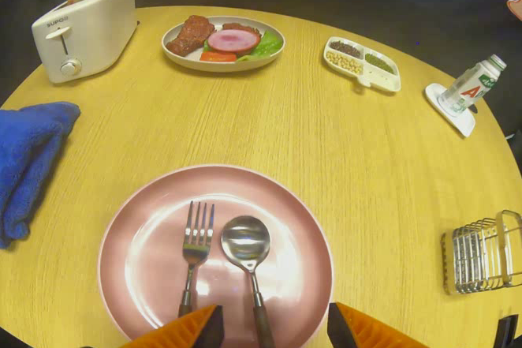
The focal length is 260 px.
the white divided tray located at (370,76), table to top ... 19 millimetres
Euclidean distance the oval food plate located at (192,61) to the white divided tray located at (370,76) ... 302 millimetres
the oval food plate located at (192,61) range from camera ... 280 millimetres
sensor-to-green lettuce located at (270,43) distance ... 353 millimetres
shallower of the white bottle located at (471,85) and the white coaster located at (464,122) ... the white bottle
